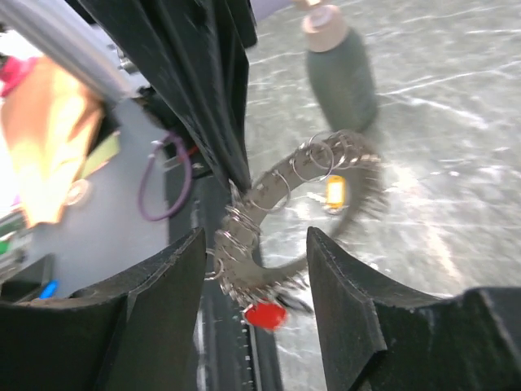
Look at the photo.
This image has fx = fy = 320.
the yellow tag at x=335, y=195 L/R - Right.
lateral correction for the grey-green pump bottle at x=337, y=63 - Right.
